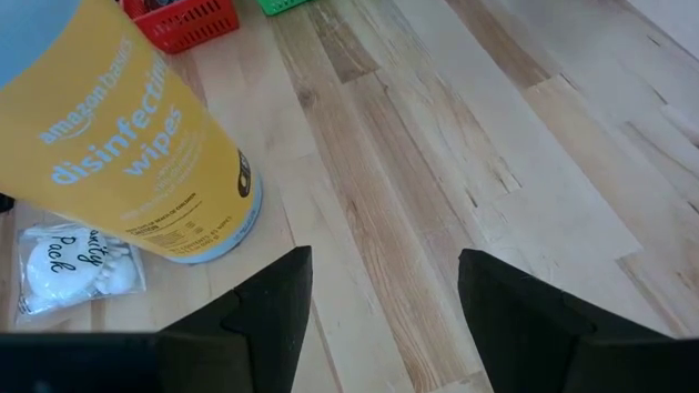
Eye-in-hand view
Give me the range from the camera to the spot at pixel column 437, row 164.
approx. 11.4 inches
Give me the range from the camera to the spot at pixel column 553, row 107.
approx. 11.4 inches
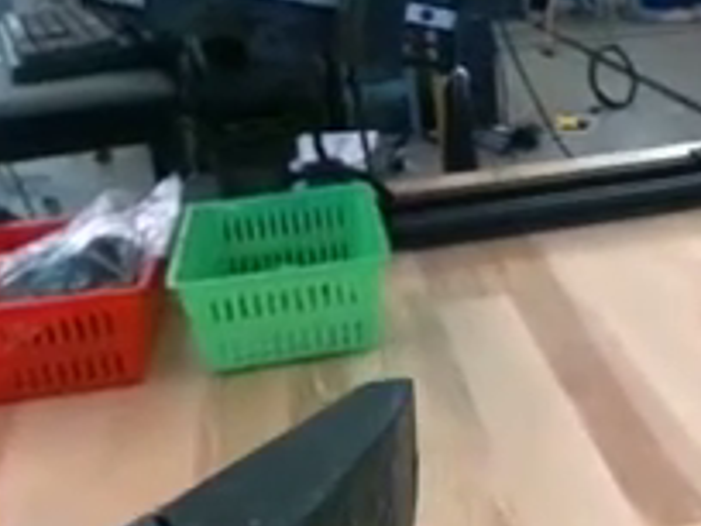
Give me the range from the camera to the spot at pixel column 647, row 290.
approx. 25.4 inches
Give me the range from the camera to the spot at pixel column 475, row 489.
approx. 18.5 inches
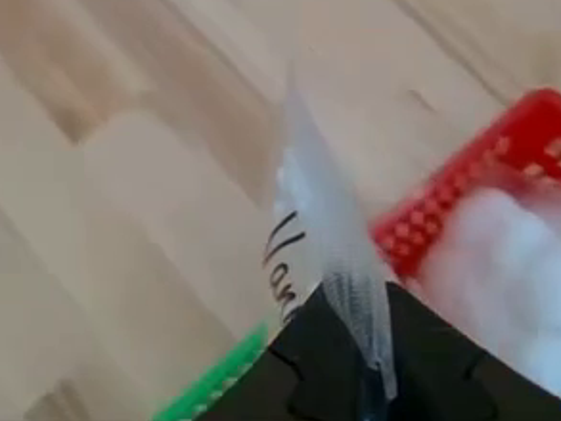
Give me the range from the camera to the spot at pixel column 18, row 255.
approx. 11.1 inches
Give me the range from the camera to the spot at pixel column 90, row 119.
approx. 11.5 inches
